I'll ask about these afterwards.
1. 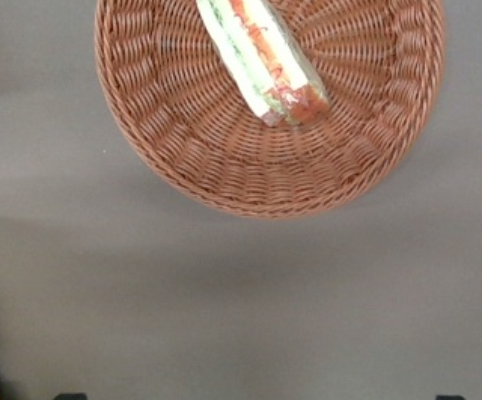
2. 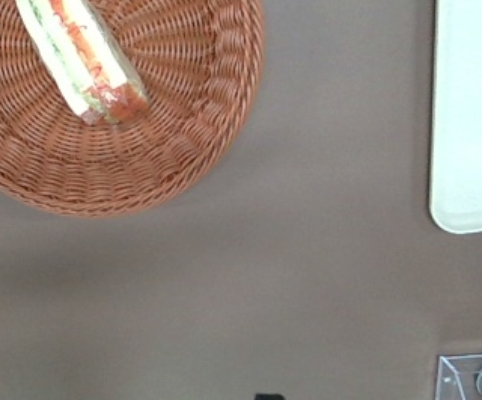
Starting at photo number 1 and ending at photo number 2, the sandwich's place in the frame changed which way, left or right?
left
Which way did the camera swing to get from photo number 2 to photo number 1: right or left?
left
